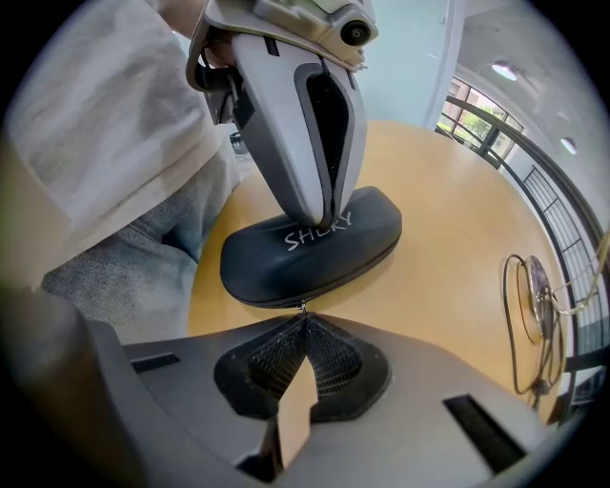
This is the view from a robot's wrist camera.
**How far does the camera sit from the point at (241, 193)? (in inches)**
8.9 inches from the camera.

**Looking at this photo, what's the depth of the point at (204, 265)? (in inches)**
I'd estimate 6.6 inches.

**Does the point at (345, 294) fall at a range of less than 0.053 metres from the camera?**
No.

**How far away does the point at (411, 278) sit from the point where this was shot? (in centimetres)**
Somewhere near 12.3 centimetres.

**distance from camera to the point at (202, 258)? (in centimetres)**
It's roughly 17.3 centimetres from the lens.

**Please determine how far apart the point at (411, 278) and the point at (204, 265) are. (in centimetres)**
They're about 24.4 centimetres apart.

